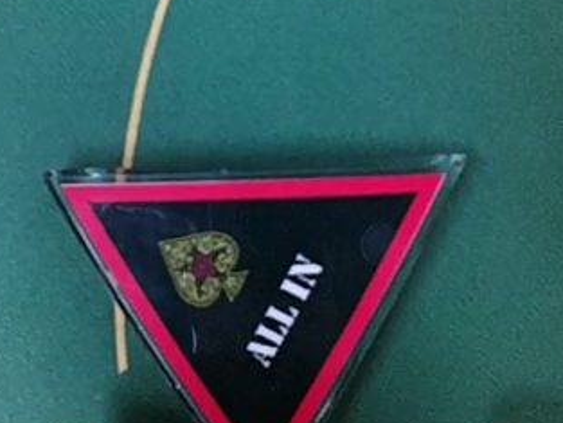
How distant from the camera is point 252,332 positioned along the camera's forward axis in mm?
97

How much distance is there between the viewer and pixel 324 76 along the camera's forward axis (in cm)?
10.4

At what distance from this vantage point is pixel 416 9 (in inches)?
4.08

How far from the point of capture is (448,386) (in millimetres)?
107

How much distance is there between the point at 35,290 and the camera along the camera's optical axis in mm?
105

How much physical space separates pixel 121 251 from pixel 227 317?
0.065 ft

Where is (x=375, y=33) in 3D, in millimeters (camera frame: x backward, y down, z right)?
(-104, -31, 17)

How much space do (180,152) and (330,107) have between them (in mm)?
27

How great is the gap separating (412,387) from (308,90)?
0.186 feet

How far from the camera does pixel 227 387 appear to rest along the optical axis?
9.8 centimetres

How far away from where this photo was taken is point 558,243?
106mm

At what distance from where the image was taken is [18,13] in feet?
0.335

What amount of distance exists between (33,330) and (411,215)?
0.070 meters

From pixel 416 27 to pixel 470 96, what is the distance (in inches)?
0.62

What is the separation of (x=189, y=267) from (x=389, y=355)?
0.039 metres

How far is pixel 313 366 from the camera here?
9.7cm

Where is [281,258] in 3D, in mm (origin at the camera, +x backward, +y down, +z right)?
(-96, 7, 0)

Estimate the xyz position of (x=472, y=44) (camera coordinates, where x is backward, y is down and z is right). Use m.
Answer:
(-0.104, -0.030, 0.035)
